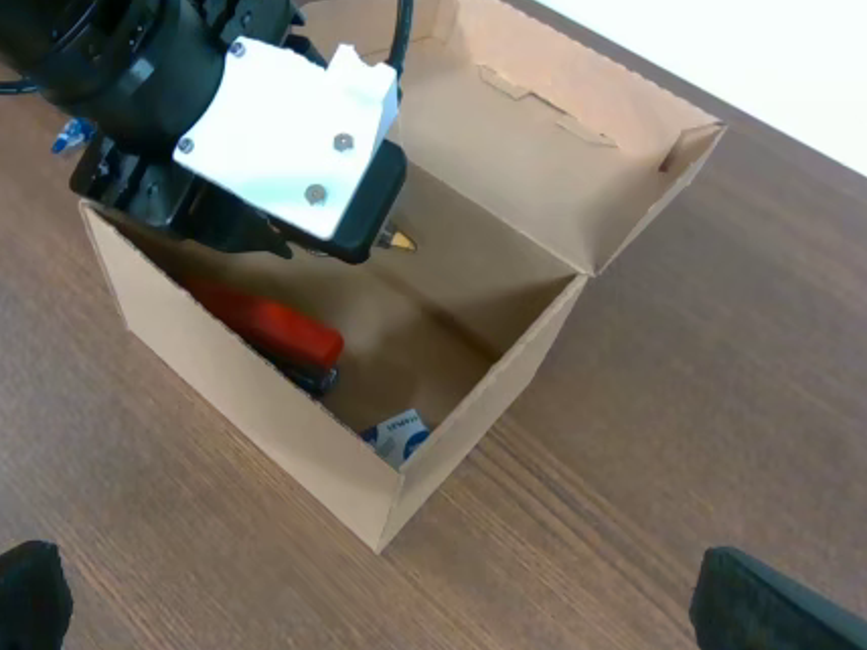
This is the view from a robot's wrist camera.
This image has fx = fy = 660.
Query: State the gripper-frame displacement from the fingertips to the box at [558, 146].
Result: right: 0.097 m, up: 0.013 m, forward: 0.313 m
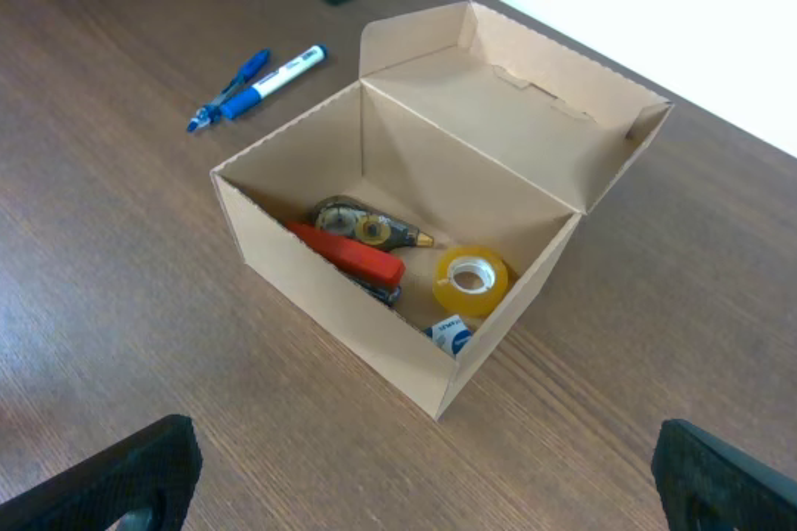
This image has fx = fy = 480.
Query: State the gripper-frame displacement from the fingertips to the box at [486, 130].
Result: right: 0.040 m, up: 0.016 m, forward: 0.281 m
